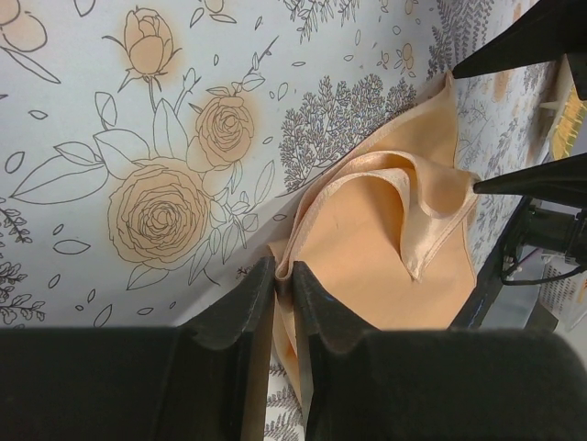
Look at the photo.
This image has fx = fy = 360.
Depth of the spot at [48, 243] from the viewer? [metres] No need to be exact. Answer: Approx. 0.11 m
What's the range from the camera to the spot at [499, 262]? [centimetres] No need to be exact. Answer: Approx. 54 cm
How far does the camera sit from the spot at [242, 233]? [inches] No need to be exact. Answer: Approx. 6 in
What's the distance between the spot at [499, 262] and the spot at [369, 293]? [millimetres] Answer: Approx. 390 mm
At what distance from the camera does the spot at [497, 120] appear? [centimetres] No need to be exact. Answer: Approx. 37 cm
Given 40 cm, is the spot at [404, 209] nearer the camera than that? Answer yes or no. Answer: Yes
